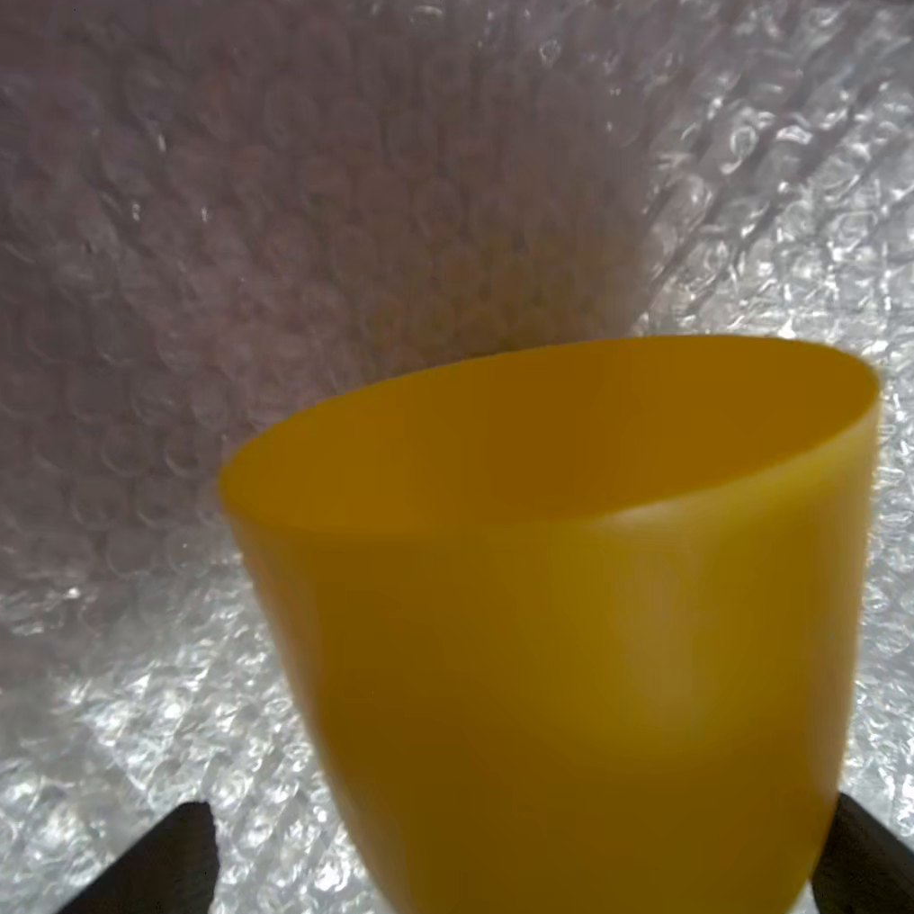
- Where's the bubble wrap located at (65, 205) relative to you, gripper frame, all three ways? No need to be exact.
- Left: 8 cm; up: 8 cm; forward: 5 cm.
